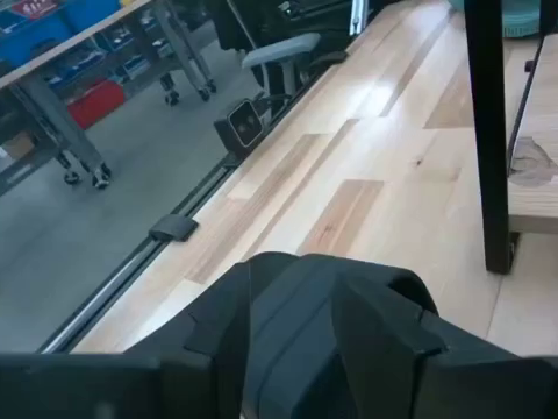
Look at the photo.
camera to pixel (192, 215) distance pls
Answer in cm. 39.7
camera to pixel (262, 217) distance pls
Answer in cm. 34.4
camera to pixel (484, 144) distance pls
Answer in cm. 15.8
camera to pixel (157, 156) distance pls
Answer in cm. 289.6
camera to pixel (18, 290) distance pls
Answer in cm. 228.9
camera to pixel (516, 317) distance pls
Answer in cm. 19.2
